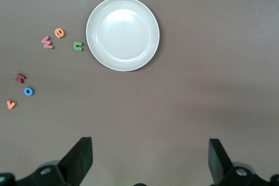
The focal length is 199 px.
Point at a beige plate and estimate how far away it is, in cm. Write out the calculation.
Position in the image: (123, 33)
Edges: (85, 34), (159, 34)
Size in pixels = 159 − 85 = 74 px
Physical size ≈ 19.9 cm
Distance = focal length × physical size / size in pixels = 199 × 19.9 / 74 = 53.5 cm
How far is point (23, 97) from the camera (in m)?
0.60
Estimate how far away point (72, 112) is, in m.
0.61
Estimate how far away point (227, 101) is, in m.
0.60
